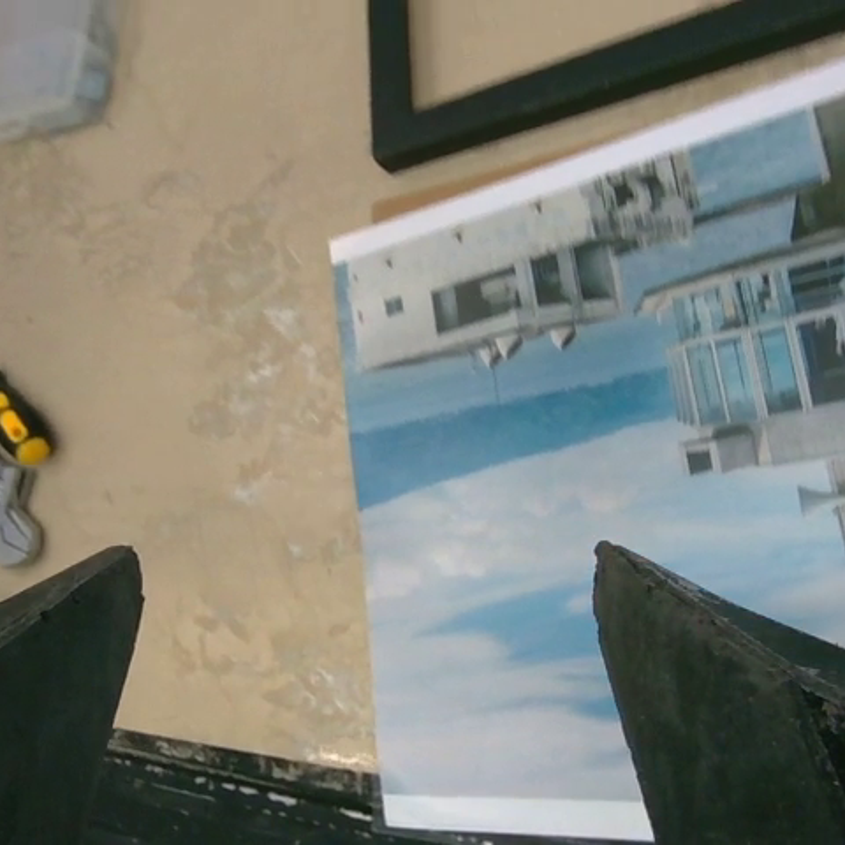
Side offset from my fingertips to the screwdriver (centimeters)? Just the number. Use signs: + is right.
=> -23.2
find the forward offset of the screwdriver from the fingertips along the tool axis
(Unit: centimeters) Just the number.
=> 26.9
